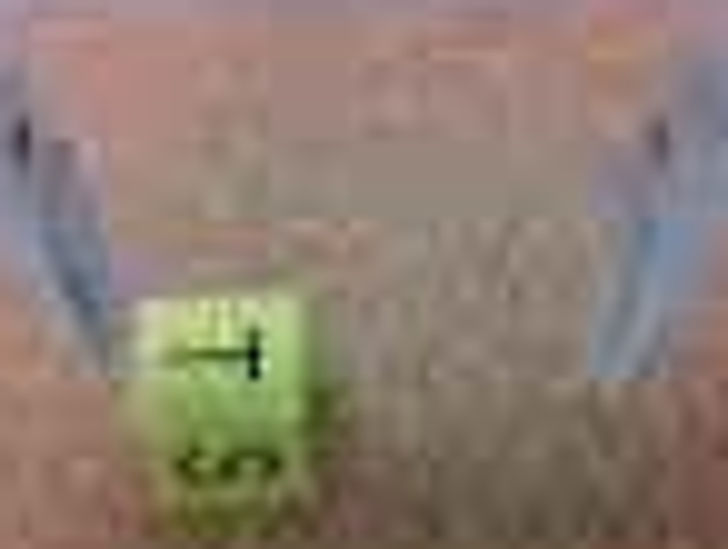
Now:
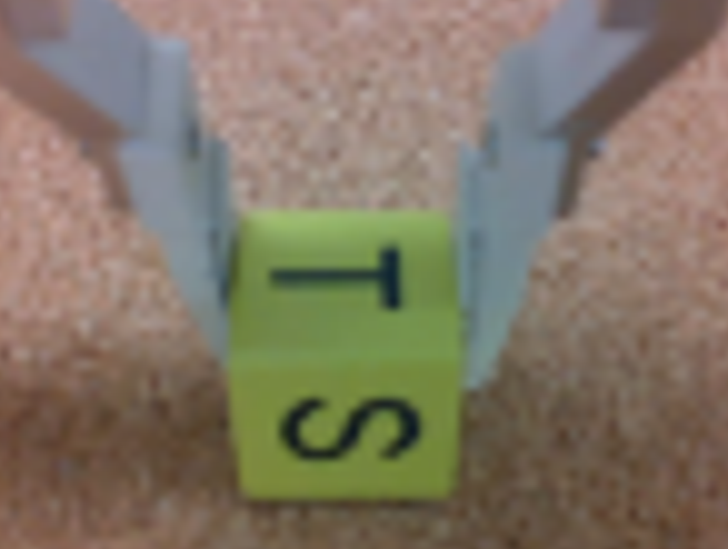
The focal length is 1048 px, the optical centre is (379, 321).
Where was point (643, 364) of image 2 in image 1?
[421, 380]
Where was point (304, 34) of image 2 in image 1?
[177, 95]
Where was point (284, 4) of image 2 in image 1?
[162, 66]
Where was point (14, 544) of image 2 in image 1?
out of view
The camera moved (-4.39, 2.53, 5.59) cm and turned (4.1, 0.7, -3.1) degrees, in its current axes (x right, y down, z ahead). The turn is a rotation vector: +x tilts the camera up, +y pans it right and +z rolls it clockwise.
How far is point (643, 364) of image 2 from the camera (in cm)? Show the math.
Match in image 1: (421, 380)
Lens distortion: small
Without the rotation = (421, 380) rotated by (-4.1, -0.7, 3.1) degrees = (403, 457)
Parallax in x = 403 - 643 = -240 px
Pixels from centre = 403 - 379 = 24 px
Depth = (focal length · move right - pixels from centre · move ahead) / parallax = (1048 · (-4.39) - 24 · 5.59) / (-240) = (-4600.72 - 134.16) / (-240) = -4734.88 / (-240) = 19.7 cm
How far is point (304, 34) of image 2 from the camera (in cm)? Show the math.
Match in image 1: (177, 95)
Lens distortion: small
Without the rotation = (177, 95) rotated by (-4.1, -0.7, 3.1) degrees = (177, 161)
Parallax in x = 177 - 304 = -127 px
Pixels from centre = 177 - 379 = -202 px
Depth = (focal length · move right - pixels from centre · move ahead) / parallax = (1048 · (-4.39) - (-202) · 5.59) / (-127) = (-4600.72 - (-1129.18)) / (-127) = -3471.54 / (-127) = 27.3 cm
